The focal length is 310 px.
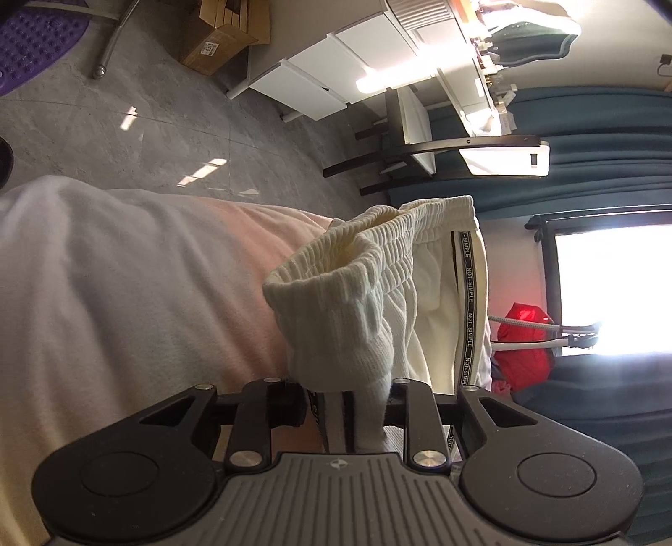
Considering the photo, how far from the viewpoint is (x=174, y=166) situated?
28.91 inches

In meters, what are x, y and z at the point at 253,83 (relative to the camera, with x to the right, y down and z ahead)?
(-0.268, -0.660, 0.809)

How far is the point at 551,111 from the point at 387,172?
3.614 ft

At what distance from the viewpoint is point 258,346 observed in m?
0.167

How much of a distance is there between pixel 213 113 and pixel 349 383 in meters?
1.040

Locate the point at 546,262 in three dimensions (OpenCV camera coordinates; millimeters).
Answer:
(1181, -165, 1480)

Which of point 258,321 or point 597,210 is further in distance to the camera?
point 597,210

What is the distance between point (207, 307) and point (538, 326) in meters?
1.344

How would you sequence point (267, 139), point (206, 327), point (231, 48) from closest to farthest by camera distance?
point (206, 327)
point (231, 48)
point (267, 139)

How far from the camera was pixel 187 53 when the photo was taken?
0.670 m

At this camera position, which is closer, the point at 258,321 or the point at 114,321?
the point at 114,321

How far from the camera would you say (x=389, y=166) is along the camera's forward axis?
1711mm

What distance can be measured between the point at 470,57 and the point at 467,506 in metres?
1.078

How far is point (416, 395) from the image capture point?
0.298ft

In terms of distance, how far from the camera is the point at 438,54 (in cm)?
70.6

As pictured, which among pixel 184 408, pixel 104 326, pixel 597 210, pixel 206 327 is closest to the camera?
pixel 184 408

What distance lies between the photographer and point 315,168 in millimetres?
1272

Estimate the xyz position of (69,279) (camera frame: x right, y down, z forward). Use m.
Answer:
(-0.116, -0.005, 0.097)

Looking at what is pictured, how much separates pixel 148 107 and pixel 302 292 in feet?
3.004

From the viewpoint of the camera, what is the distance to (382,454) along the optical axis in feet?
0.203

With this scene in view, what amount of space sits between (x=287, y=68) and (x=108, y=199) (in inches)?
34.28

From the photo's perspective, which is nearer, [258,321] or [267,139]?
[258,321]

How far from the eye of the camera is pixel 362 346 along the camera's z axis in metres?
0.087
